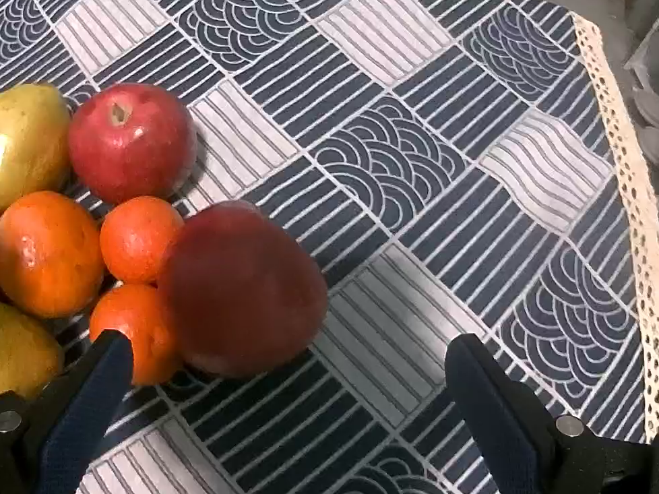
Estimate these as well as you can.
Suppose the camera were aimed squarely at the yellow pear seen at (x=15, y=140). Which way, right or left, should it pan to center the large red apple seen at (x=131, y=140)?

right

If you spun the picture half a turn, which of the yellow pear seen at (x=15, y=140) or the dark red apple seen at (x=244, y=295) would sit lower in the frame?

the yellow pear

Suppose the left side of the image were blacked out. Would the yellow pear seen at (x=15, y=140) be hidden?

yes

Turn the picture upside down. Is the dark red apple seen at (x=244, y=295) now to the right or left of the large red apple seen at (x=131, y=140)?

left

